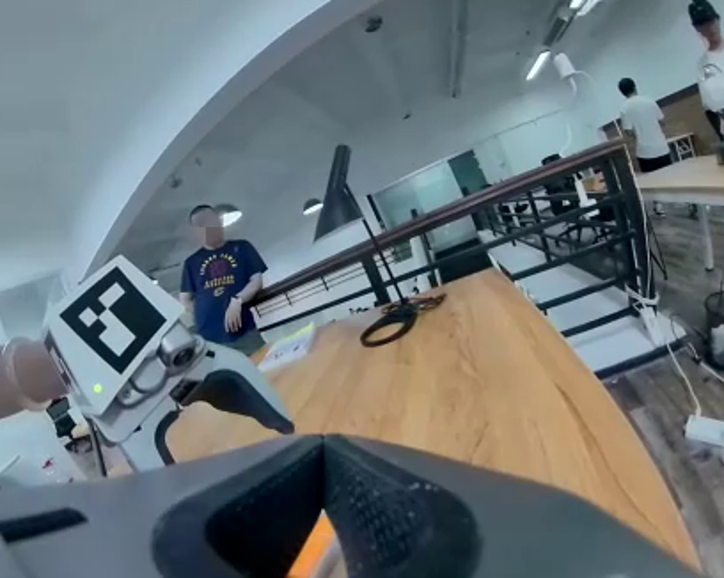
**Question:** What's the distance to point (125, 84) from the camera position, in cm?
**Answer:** That's 135.3 centimetres.

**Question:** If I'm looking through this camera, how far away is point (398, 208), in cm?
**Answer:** It's 734.2 centimetres away.

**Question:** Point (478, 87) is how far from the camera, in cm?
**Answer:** Approximately 515.9 centimetres.

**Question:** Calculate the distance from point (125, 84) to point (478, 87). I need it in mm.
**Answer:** approx 6557 millimetres

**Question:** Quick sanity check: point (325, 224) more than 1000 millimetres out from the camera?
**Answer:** no

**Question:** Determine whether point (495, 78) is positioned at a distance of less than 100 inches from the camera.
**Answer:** no

